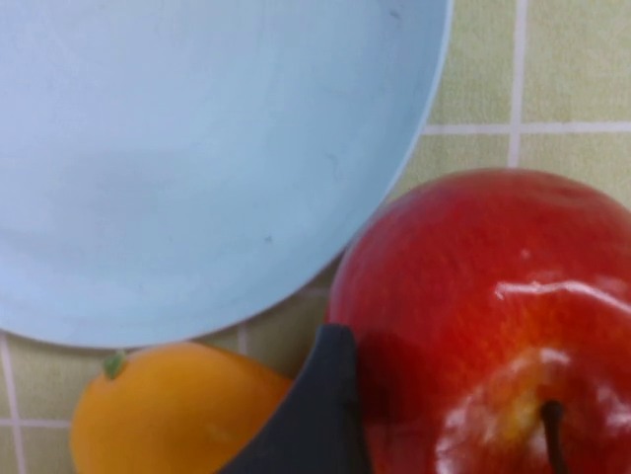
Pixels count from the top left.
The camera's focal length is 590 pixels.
How far is the blue plate at (198, 149) from me, looking through this camera?
6.8 in
Tell which is farther away: the apple at (494, 297) or the mango at (169, 405).
The mango
please estimate depth for the spot at pixel (235, 329)
7.4 in
depth of the spot at pixel (407, 350)
4.0 in
